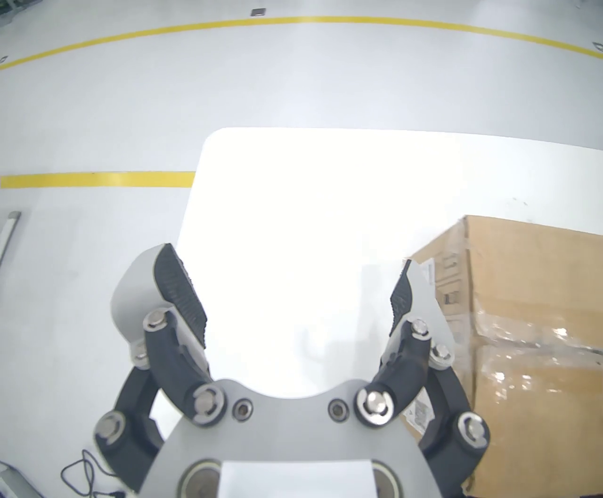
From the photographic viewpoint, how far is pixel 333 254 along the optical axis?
38.5 cm

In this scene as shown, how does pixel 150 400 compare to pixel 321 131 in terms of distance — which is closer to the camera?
pixel 150 400

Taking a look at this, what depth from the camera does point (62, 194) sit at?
3.981 ft

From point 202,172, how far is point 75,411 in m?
1.195

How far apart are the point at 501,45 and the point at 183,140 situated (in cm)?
236.0

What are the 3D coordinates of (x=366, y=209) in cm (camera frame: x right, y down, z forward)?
(13.3, -7.5, 40.6)

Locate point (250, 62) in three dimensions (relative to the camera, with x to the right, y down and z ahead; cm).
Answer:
(-29.1, -127.2, 146.3)

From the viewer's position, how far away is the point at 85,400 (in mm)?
878

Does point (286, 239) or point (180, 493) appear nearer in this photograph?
point (180, 493)

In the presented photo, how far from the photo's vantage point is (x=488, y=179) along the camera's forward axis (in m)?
0.408

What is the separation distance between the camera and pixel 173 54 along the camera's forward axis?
1541mm

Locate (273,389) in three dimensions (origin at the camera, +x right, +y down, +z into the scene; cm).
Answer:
(-2.9, 20.4, 32.8)

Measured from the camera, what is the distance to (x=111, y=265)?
3.495 feet

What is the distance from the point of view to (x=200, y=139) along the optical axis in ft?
4.195

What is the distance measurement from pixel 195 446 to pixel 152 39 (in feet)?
8.373

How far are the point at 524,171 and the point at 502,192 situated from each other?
0.077 meters

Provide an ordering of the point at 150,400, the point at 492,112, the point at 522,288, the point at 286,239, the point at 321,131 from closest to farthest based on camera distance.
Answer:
the point at 150,400 < the point at 522,288 < the point at 286,239 < the point at 321,131 < the point at 492,112

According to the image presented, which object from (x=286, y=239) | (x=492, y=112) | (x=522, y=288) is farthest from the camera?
(x=492, y=112)

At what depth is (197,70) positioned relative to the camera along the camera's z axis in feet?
4.809

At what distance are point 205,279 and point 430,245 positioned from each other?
34.6cm

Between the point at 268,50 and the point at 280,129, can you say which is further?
the point at 268,50

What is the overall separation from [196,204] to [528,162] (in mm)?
663

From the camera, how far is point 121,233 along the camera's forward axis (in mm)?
1118
